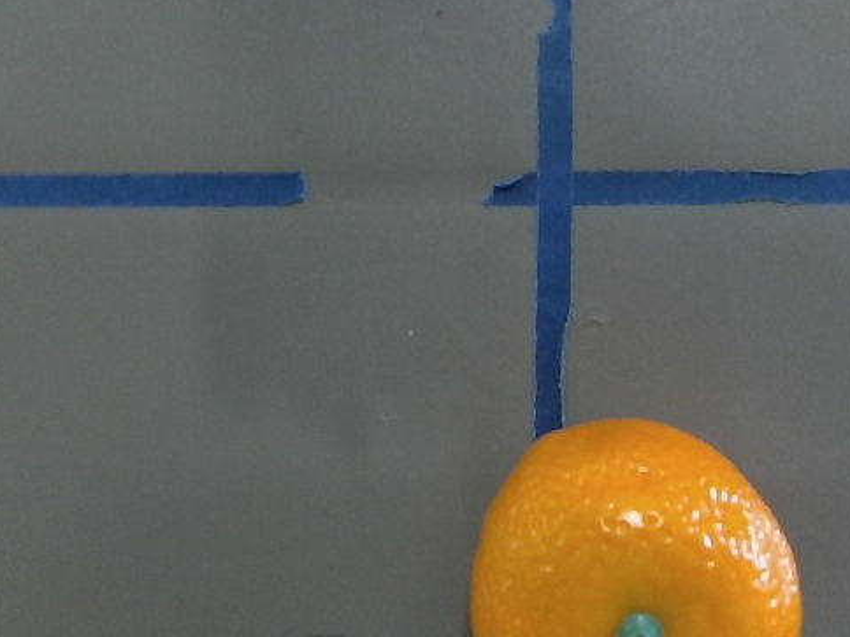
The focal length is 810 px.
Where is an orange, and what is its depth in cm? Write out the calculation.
Location: (622, 523)
Edge pixels: (483, 528), (780, 528)
Size in pixels = 780 - 483 = 297 px
Physical size ≈ 6.5 cm
Depth = focal length * physical size / size in pixels = 810 * 6.5 / 297 = 17.7 cm
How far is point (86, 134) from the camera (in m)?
0.242
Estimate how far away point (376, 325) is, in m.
0.230
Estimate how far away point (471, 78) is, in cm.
23.6
